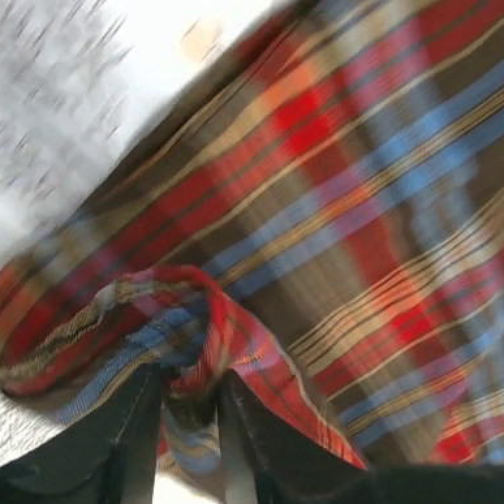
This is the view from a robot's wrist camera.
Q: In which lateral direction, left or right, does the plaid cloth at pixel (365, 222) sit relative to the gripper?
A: Right.
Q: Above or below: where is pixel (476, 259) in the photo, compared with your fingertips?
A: Above.
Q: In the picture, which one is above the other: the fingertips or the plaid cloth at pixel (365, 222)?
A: The plaid cloth at pixel (365, 222).
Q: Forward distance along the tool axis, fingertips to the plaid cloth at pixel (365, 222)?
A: 6.5cm.
